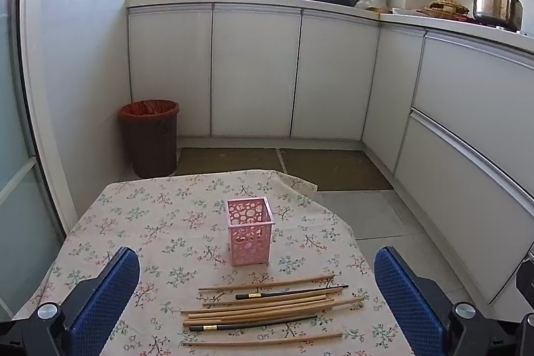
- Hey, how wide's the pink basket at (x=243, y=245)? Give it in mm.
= 71
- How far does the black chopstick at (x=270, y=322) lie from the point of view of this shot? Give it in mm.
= 408
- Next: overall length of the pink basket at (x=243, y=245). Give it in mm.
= 121
